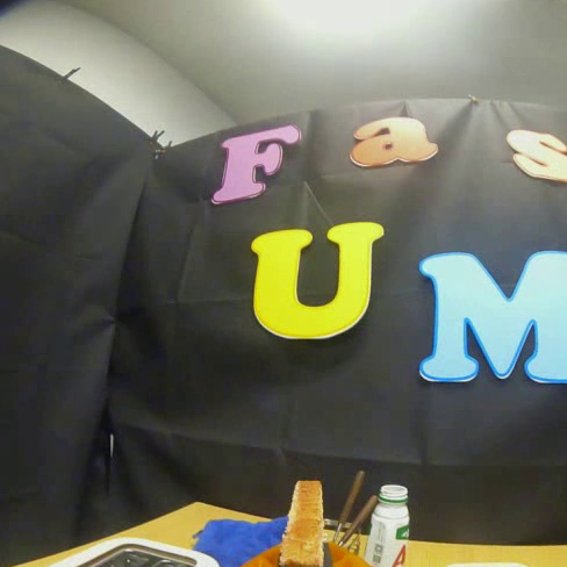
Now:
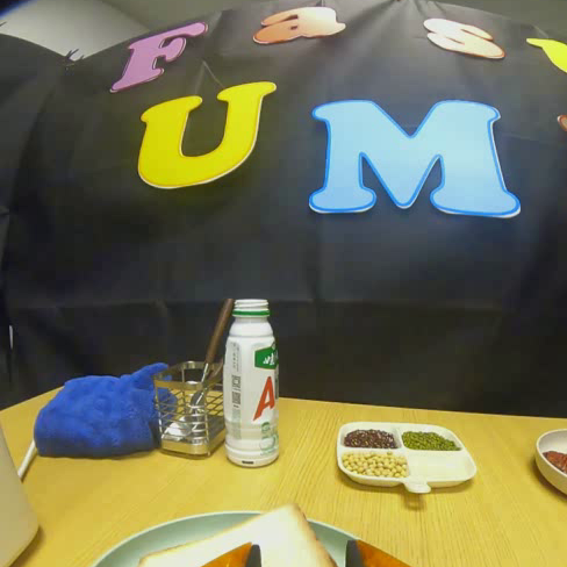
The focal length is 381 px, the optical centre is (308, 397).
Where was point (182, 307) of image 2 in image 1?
[300, 456]
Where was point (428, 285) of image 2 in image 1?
[518, 443]
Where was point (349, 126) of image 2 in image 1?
[453, 285]
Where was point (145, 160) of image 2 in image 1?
[261, 301]
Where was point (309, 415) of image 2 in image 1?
[414, 557]
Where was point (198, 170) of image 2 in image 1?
[316, 322]
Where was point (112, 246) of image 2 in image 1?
[230, 384]
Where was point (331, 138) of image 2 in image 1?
[438, 300]
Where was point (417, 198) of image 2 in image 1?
[514, 368]
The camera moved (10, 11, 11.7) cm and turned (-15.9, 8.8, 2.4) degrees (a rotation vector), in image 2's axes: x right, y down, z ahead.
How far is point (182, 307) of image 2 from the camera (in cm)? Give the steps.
Same point in image 1: (300, 456)
Lens distortion: too large to triangulate
Depth by eye: about 67.5 cm
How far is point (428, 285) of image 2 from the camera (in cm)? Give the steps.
Same point in image 1: (518, 443)
Lens distortion: too large to triangulate
Depth by eye: about 58.2 cm
